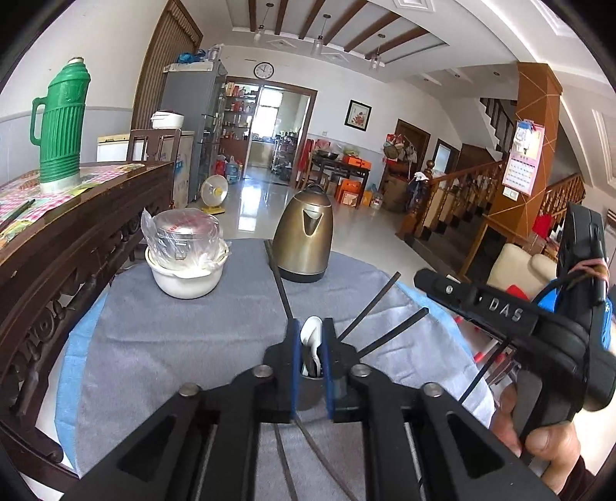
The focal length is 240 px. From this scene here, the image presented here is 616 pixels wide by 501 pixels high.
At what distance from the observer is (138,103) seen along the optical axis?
1.435m

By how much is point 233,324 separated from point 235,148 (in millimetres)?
4309

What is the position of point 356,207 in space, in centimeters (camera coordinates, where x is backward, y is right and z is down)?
(-414.7, 88.6, -103.4)

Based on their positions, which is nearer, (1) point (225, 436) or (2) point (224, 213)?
(1) point (225, 436)

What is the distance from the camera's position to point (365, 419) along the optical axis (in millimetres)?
62

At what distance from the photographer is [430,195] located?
9.058 ft

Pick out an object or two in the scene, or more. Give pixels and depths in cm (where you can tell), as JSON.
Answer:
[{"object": "white spoon", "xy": [311, 334], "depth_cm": 12.5}, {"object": "green thermos", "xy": [62, 127]}, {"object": "dark grey utensil holder cup", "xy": [311, 389]}, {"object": "dark wooden table", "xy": [77, 231]}, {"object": "wrapped metal pot", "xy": [184, 254], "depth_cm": 38.2}, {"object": "bronze kettle", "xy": [306, 234], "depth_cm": 53.8}]

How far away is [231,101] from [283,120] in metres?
1.115

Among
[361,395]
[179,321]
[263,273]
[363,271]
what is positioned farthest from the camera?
[363,271]

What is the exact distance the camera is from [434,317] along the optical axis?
542 millimetres

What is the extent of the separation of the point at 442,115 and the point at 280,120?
370.1cm

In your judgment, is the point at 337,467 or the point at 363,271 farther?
the point at 363,271

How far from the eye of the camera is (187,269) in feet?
1.273

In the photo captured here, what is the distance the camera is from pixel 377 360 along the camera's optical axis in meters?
0.413

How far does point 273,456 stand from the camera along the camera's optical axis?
0.744 ft

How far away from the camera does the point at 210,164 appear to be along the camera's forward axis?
2969 mm

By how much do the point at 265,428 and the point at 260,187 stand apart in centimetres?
409.2

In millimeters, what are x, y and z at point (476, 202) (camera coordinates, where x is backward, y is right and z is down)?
(-2909, 2626, -967)
